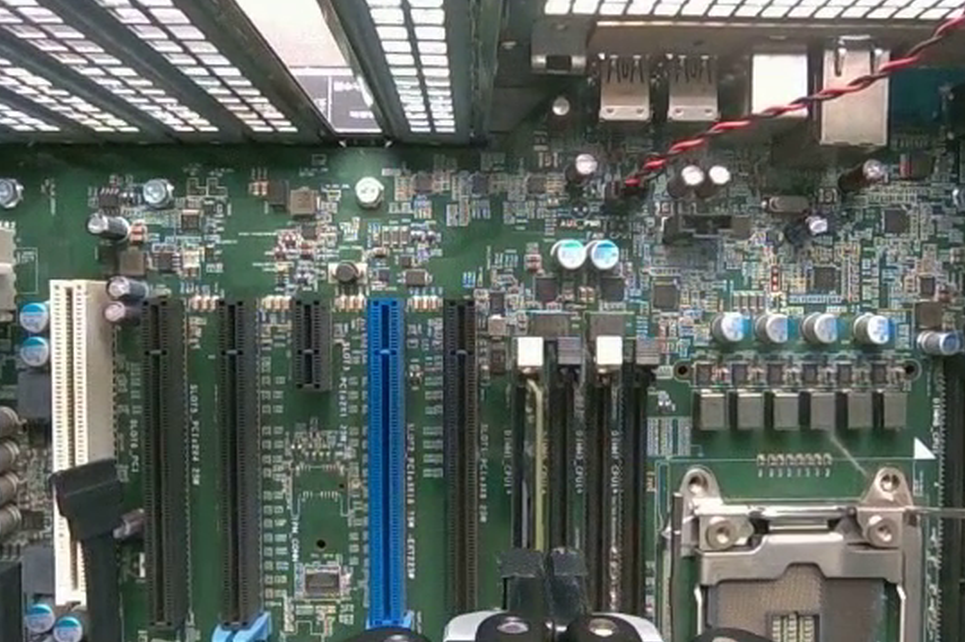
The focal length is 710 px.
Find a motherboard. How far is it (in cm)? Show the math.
Location: (363, 372)
Endpoints: (14, 448), (945, 415)
Size in the image = √((945 − 14)² + (448 − 415)²) = 932 px
Actual size ≈ 26.8 cm
Depth = focal length × actual size ÷ size in the image = 710 × 26.8 ÷ 932 = 20.4 cm
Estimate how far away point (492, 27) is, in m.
0.119
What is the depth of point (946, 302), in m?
0.203
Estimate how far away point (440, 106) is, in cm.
16.4
